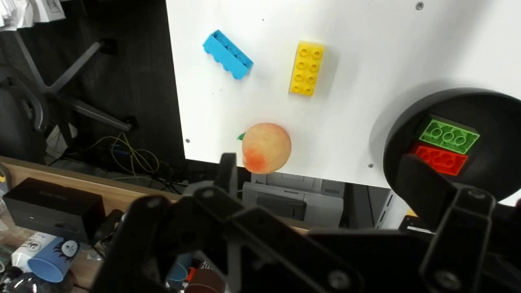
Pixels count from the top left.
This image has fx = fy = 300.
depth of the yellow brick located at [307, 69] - 38 cm.
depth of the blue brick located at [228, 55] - 38 cm.
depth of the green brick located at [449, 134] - 40 cm.
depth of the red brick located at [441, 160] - 41 cm.
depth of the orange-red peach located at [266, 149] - 40 cm.
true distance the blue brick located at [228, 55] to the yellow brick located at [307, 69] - 10 cm.
